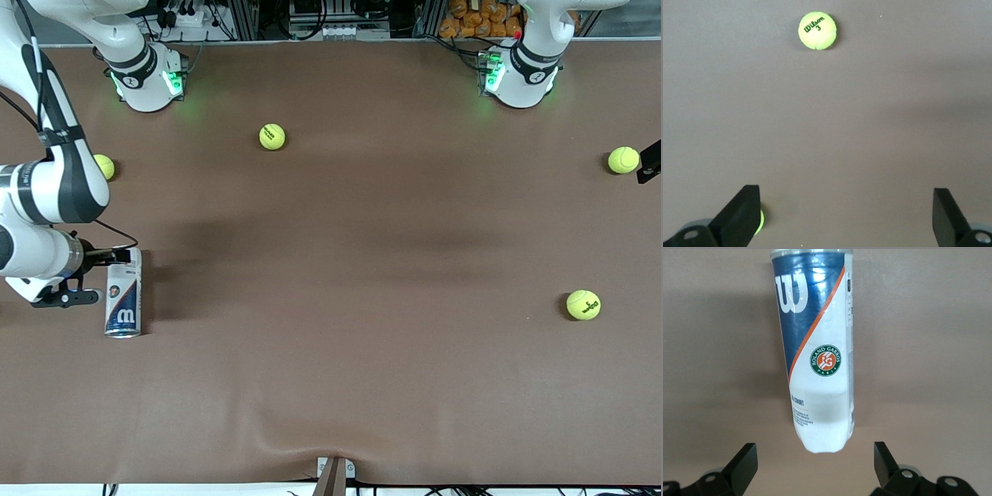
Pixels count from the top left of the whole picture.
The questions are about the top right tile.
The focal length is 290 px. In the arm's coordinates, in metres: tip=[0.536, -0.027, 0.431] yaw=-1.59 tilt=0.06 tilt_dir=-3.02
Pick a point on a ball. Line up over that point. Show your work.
Ball: at (818, 30)
Spot straight below the gripper: (858, 91)
Gap right in the image ≈ -0.068 m
Gap up in the image ≈ 0.117 m
Image right, in the arm's axes = (cos(yaw), sin(yaw)) = (cos(-1.59), sin(-1.59)) = (-0.019, -1.000)
Image up, in the arm's axes = (-sin(yaw), cos(yaw)) = (1.000, -0.019)
Move = gap right * image right + gap up * image up = -0.068 * (-0.019, -1.000) + 0.117 * (1.000, -0.019) = (0.118, 0.066) m
Goal = tip + move = (0.536, -0.027) + (0.118, 0.066) = (0.654, 0.039) m
Length of the move = sqrt(0.118^2 + 0.066^2) = 0.135 m
Already lined up (within 0.02 m)? 0.135 >= 0.02, so no
